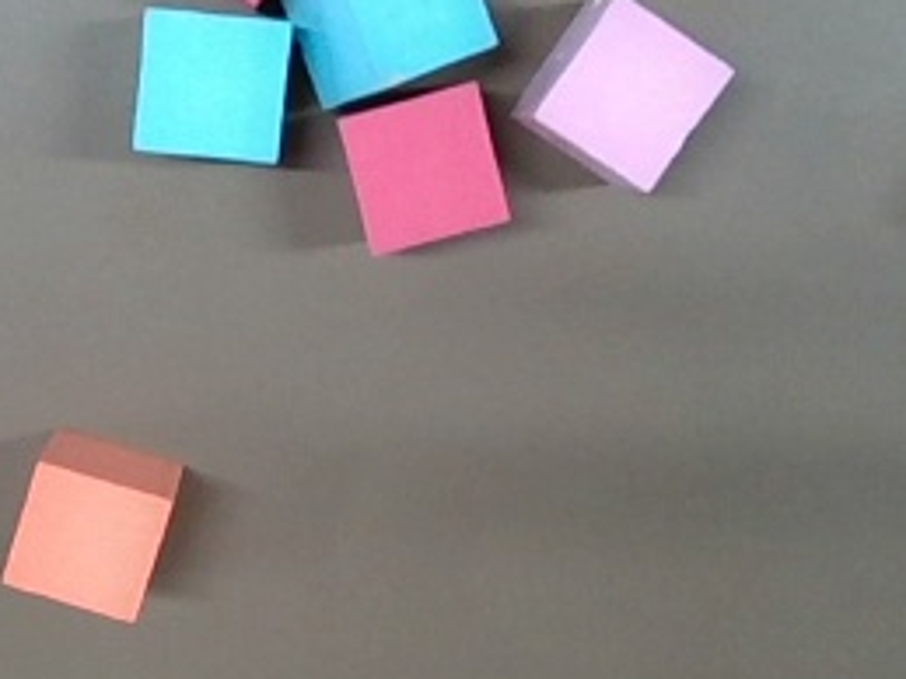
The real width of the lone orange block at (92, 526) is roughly 6cm.
